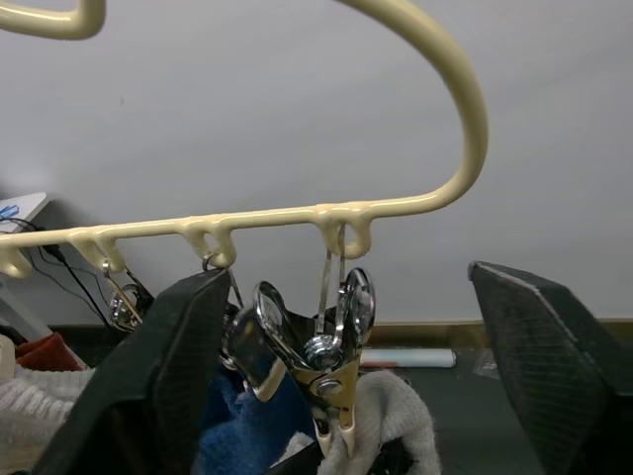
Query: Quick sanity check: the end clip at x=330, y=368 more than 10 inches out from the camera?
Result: No.
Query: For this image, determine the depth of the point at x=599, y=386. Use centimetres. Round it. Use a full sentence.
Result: The point at x=599, y=386 appears at a camera distance of 6 centimetres.
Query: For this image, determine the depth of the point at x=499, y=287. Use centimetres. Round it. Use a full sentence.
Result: The z-distance from the camera to the point at x=499, y=287 is 9 centimetres.
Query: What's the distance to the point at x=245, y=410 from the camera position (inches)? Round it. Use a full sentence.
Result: The point at x=245, y=410 has a depth from the camera of 5 inches.
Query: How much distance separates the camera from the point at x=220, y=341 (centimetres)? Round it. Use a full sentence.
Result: From the lens, the point at x=220, y=341 is about 9 centimetres away.
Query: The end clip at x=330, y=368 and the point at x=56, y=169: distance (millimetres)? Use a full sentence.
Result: Taking depth into account, the end clip at x=330, y=368 and the point at x=56, y=169 are 993 millimetres apart.
